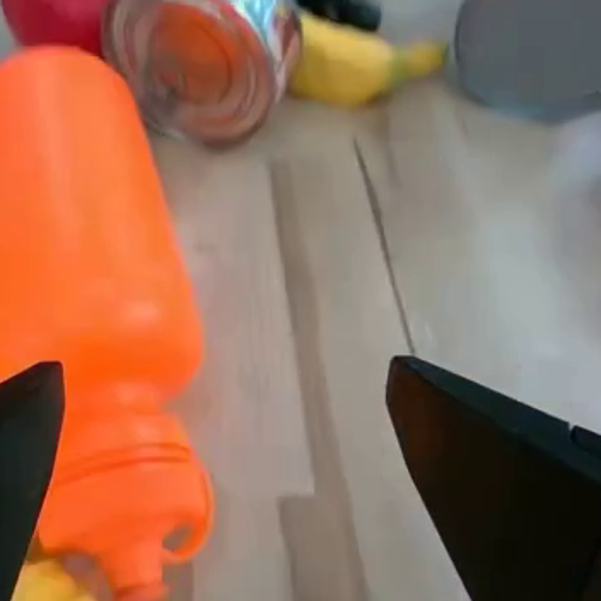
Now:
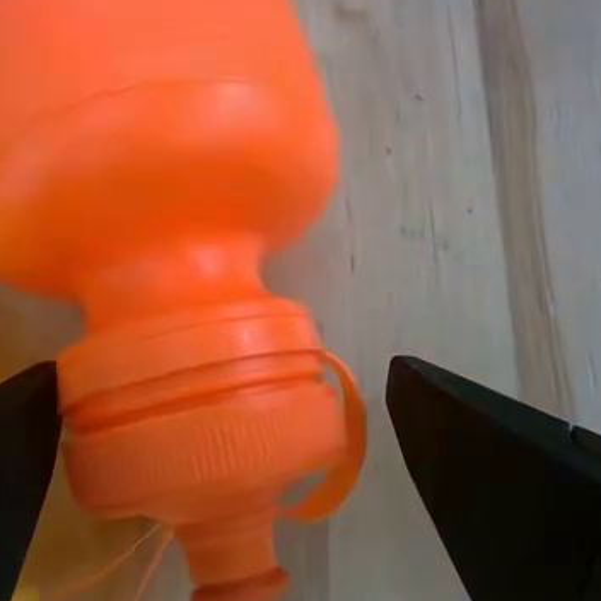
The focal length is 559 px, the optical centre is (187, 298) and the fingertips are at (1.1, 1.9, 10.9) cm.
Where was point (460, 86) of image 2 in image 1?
[271, 291]
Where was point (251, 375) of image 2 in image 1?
[145, 454]
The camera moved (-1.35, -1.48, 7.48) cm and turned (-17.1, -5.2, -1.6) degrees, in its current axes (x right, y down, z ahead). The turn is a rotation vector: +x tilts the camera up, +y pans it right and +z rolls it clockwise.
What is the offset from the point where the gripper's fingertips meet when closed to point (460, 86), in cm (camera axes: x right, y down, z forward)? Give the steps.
Same point in image 1: (271, 291)
Lens distortion: small
Without the rotation = (271, 291) rotated by (17.1, 5.2, 1.6) degrees = (332, 120)
Disparity in x = 332 - 460 = -128 px
Pixels from centre = 332 - 187 = 145 px
Depth = (focal length * move right - pixels from centre * move ahead) / disparity = (559 * (-1.35) - 145 * 7.48) / (-128) = (-754.65 - 1084.6) / (-128) = -1839.25 / (-128) = 14.4 cm
Right of the camera = (x - centre x) * depth / focal length = (460 - 187) * 14.4 / 559 = 7.0 cm
Down from the camera = (y - centre y) * depth / focal length = (86 - 298) * 14.4 / 559 = -5.5 cm
Offset = (right, down, depth) - fingertips = (7.0, -5.5, 14.4) - (1.1, 1.9, 10.9) = (5.9, -7.4, 3.5) cm
Between the fingers? no
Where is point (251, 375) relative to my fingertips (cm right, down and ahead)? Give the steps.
Same point in image 1: (145, 454)
Lens distortion: small
Without the rotation = (145, 454) rotated by (17.1, 5.2, 1.6) degrees = (195, 283)
Disparity in y = 283 - 375 = -92 px
Pixels from centre = 283 - 298 = -15 px
Depth = (focal length * move down - pixels from centre * move ahead) / disparity = (559 * (-1.48) - (-15) * 7.48) / (-92) = (-827.32 - (-112.2)) / (-92) = -715.12 / (-92) = 7.8 cm
Right of the camera = (x - centre x) * depth / focal length = (251 - 187) * 7.8 / 559 = 0.9 cm
Down from the camera = (y - centre y) * depth / focal length = (375 - 298) * 7.8 / 559 = 1.1 cm
Offset = (right, down, depth) - fingertips = (0.9, 1.1, 7.8) - (1.1, 1.9, 10.9) = (-0.2, -0.8, -3.1) cm
Between the fingers? no
